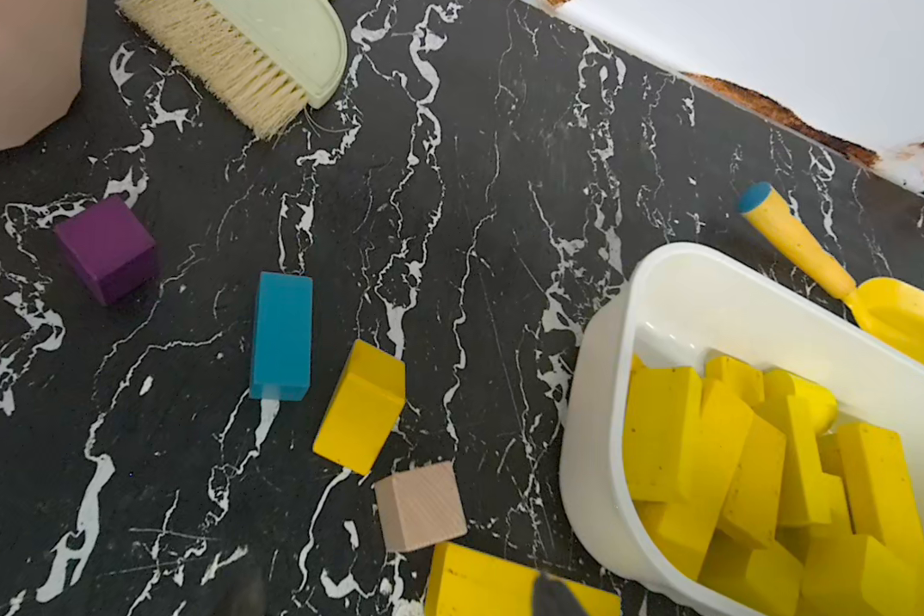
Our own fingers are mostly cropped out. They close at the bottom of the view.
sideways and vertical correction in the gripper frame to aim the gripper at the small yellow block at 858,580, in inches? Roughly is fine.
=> 8 right, 6 down
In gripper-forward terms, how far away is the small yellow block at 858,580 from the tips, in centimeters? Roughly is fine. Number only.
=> 12
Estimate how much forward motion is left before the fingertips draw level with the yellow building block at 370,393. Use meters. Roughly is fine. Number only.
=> 0.15
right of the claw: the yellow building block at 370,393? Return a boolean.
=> False
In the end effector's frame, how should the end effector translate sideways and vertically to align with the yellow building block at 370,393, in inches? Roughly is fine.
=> 1 left, 3 down
